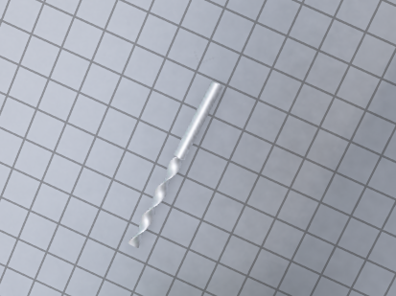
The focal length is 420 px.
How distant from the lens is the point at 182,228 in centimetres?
13.2

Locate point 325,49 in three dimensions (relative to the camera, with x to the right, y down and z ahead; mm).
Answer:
(39, -30, 129)

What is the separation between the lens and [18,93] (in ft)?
0.44

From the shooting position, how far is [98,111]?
0.13 meters

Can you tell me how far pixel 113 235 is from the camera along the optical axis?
0.438 ft

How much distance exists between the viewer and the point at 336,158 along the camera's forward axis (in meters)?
0.13

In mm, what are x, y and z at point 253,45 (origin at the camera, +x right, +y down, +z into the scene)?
(17, -31, 129)

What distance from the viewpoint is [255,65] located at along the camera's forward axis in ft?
0.42

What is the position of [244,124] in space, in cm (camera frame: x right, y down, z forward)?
(1.4, -0.7, 13.0)

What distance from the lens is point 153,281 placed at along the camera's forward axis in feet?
0.44

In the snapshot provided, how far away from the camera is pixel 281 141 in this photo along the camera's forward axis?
13.0 cm

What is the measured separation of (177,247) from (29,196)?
5.1cm

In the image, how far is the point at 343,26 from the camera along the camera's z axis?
0.13m

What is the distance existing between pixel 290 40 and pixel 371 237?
0.07m
